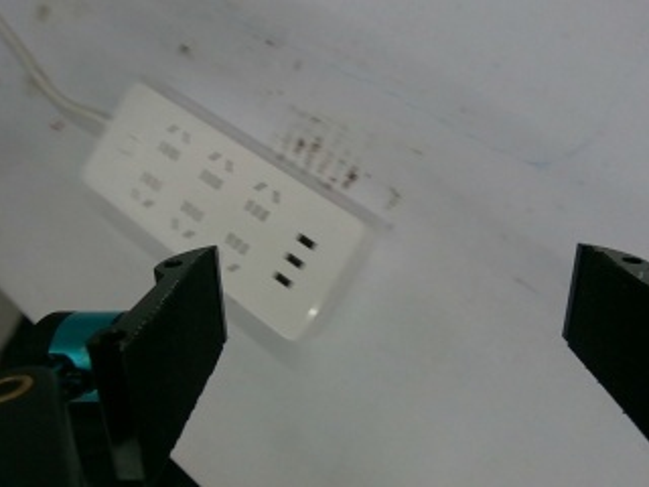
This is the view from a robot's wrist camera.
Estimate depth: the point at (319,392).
0.290 m.
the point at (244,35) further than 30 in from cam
Nope.
